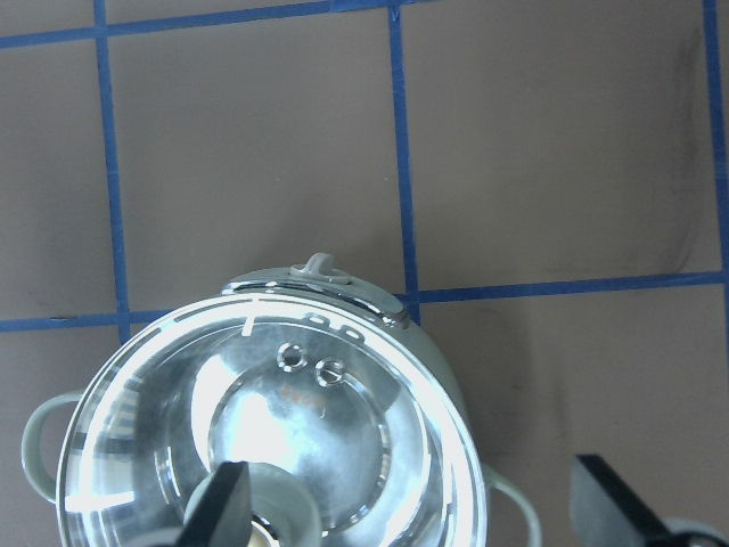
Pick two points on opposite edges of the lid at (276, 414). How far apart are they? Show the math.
Physical size: about 21.6 cm
Edges: (74, 414), (458, 414)
Size in the image = 458 - 74 = 384 px
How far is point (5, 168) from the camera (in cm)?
44.2
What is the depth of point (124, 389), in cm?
30.7
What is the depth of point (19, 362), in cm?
44.5
